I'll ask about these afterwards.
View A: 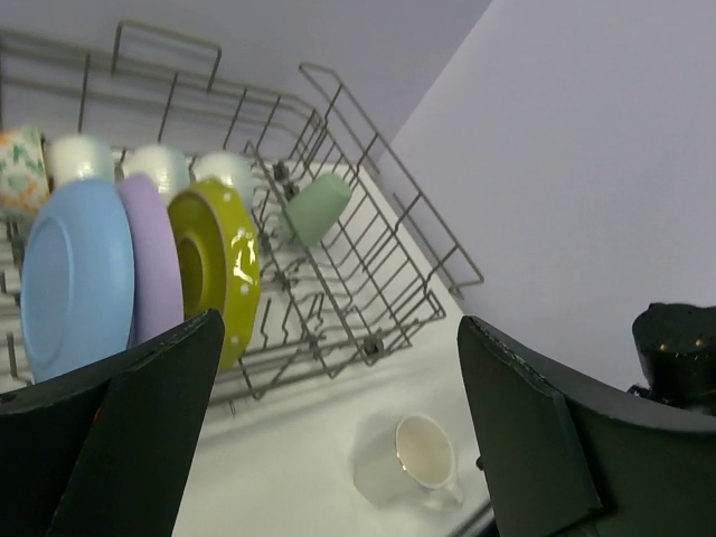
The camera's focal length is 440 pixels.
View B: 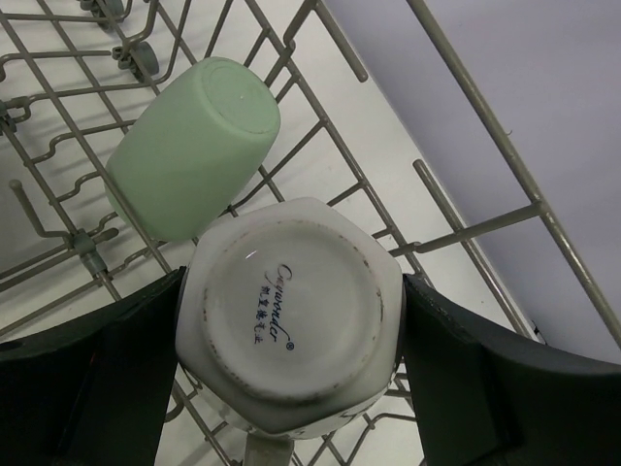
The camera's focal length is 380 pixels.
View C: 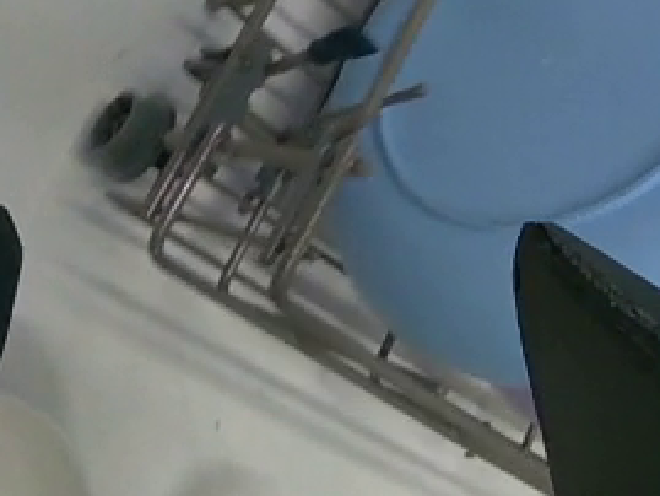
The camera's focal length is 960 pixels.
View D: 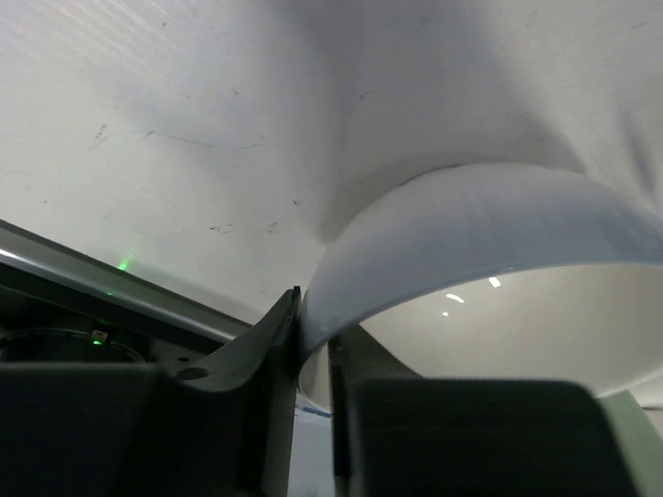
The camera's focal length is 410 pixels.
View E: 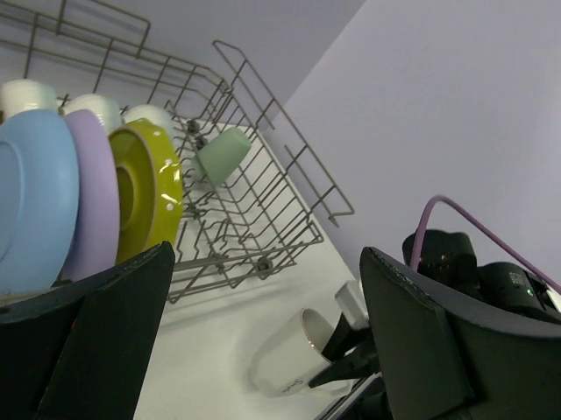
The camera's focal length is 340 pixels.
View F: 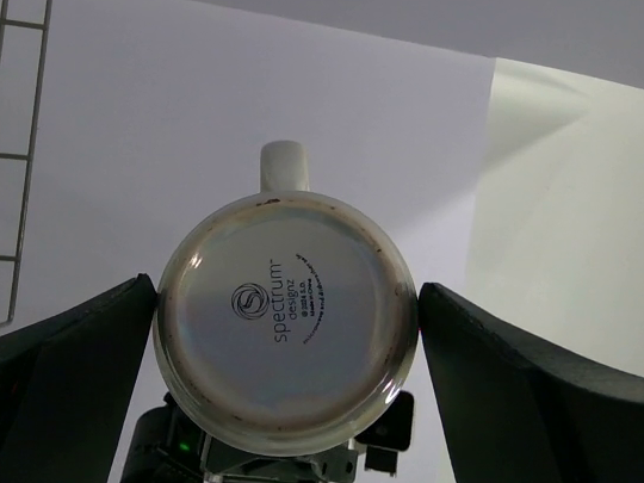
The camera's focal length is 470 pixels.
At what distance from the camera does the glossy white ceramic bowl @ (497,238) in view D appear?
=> The camera is 3.4 in from the glossy white ceramic bowl @ (497,238) in view D.
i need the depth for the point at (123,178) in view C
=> Maybe 13.6 in.
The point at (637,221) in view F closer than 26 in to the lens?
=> no
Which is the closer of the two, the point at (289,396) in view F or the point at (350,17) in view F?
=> Should be the point at (289,396) in view F.
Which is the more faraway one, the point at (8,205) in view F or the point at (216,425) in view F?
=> That's the point at (8,205) in view F.
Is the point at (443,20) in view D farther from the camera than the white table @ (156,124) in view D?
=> no
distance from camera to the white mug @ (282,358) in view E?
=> I'd say 17.7 in.
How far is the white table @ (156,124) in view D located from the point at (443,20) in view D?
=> approx 3.4 in
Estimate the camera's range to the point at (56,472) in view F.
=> Around 3.6 in.
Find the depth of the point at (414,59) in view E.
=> Its depth is about 30.5 in.
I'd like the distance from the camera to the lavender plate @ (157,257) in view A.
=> That's 12.8 in.
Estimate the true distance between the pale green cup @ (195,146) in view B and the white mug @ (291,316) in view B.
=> Somewhere around 5.0 in.
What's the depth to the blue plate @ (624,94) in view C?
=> 10.5 in or so.
